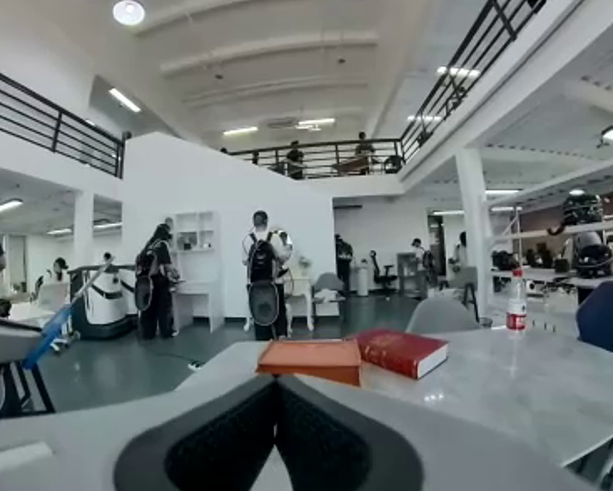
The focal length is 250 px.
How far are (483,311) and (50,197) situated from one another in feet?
24.275

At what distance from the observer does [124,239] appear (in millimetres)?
3979

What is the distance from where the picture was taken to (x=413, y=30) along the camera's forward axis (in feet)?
11.796

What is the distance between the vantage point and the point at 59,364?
72.67 inches

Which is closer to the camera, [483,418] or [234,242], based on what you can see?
[483,418]

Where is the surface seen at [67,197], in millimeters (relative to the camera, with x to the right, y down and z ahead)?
(-4499, -930, 3558)

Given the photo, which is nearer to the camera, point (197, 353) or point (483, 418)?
point (483, 418)

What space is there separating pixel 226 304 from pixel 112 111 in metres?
5.664

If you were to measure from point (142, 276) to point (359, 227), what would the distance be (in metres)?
4.595

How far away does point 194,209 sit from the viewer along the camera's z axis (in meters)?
3.934

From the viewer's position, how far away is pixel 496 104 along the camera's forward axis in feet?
7.066

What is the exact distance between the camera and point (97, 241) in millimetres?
5152

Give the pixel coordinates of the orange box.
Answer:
(311, 358)

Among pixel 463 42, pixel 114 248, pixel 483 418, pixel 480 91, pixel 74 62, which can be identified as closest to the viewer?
pixel 483 418

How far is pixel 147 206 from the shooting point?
13.013ft

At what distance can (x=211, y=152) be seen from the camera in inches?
155.66

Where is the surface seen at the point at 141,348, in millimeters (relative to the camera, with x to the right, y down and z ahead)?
(-2038, 1293, 2625)

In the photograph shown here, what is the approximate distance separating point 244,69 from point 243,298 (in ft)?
18.419
